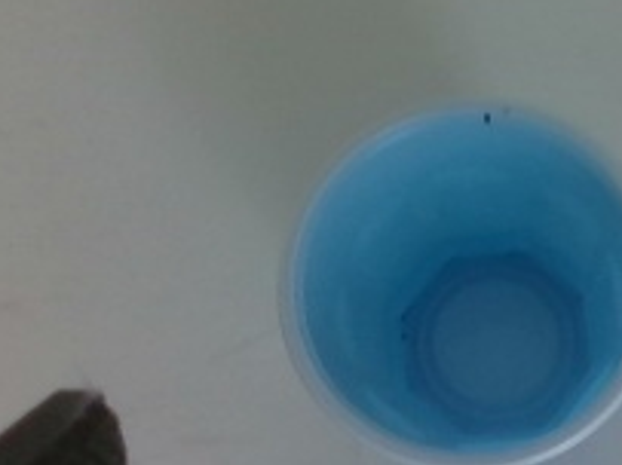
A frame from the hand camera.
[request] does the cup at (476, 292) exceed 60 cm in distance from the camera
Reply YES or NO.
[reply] NO
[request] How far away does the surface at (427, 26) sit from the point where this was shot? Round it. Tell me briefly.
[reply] Looks like 35 cm.
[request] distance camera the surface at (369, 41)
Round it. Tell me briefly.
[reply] About 35 cm.
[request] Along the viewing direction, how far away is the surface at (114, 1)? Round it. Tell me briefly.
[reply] Estimated at 37 cm.
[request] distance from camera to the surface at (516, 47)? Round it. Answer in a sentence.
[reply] It's roughly 35 cm from the lens.
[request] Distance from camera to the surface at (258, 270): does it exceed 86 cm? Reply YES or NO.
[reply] NO
